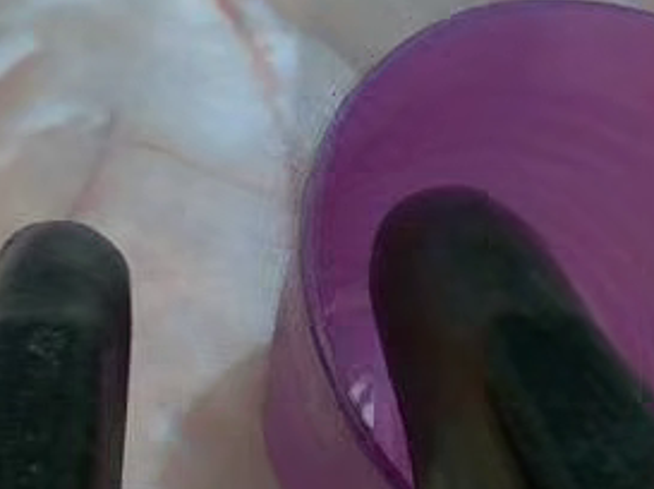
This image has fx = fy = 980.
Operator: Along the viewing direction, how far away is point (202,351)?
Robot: 18.7 cm
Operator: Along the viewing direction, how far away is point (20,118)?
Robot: 19.6 cm
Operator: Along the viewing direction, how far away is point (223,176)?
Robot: 20.3 cm
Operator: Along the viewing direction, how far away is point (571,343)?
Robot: 7.6 cm
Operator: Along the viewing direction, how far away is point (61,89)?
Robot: 20.1 cm
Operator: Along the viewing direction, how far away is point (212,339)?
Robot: 18.9 cm
